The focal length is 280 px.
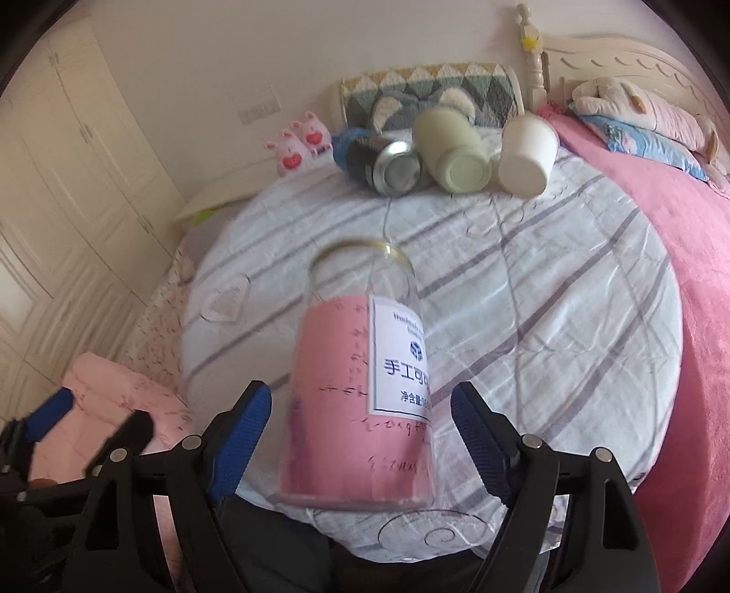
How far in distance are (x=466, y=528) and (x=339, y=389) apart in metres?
0.103

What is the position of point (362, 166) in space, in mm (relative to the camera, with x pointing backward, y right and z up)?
(-274, 3, 157)

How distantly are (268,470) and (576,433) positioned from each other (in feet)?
0.592

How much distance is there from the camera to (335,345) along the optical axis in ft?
0.368

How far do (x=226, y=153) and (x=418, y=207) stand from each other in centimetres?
160.7

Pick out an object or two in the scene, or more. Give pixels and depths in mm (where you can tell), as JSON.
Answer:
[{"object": "glass cup", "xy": [360, 392]}, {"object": "quilt", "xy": [547, 292], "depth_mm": 164}]

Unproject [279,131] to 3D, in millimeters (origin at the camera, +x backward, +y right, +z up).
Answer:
(-1201, -415, 939)

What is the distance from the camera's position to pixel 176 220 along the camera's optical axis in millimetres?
1355

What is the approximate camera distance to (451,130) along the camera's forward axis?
0.236 meters

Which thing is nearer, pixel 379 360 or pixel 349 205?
pixel 379 360

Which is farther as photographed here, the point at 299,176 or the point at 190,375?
the point at 299,176

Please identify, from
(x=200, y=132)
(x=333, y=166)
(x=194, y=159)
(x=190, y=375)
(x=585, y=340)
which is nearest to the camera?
(x=585, y=340)

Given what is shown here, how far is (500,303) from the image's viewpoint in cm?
17.2

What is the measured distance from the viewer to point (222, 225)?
41.29 inches

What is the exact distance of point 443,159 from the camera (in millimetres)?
232

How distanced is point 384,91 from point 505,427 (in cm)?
112.5

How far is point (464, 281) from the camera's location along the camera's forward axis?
19.2 cm

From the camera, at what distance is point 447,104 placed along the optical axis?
709 mm
